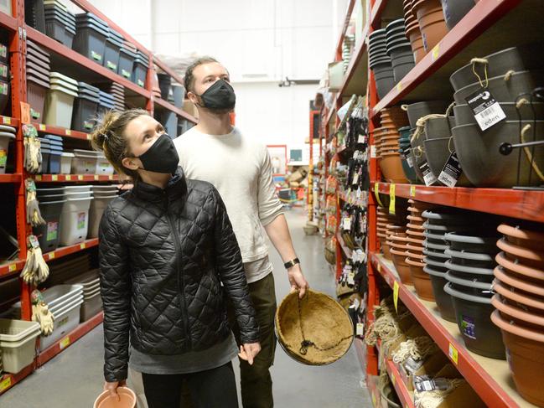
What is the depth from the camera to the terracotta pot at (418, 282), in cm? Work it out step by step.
Edge pixels: (407, 257), (433, 301)
Real span across the line of sight ~ 18.5 cm
Span in the image = sqrt((433 - 407)**2 + (301 - 257)**2) = 51 px
Focal length ~ 400 px
Depth = focal length * real span / span in the image = 400 * 18.5 / 51 = 145.1 cm
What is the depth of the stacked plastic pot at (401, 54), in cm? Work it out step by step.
Edge pixels: (392, 21), (405, 75)
Real span across the line of sight ~ 23.3 cm
Span in the image = sqrt((405 - 392)**2 + (75 - 21)**2) = 56 px
Depth = focal length * real span / span in the image = 400 * 23.3 / 56 = 166.4 cm
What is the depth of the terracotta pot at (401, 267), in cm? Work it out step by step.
Edge pixels: (397, 250), (406, 284)
Real span across the line of sight ~ 14.9 cm
Span in the image = sqrt((406 - 397)**2 + (284 - 250)**2) = 35 px
Depth = focal length * real span / span in the image = 400 * 14.9 / 35 = 170.3 cm
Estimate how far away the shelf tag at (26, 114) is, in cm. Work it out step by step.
Edge pixels: (25, 102), (26, 124)
Real span across the line of sight ~ 14.0 cm
Span in the image = sqrt((26 - 25)**2 + (124 - 102)**2) = 22 px
Depth = focal length * real span / span in the image = 400 * 14.0 / 22 = 254.5 cm
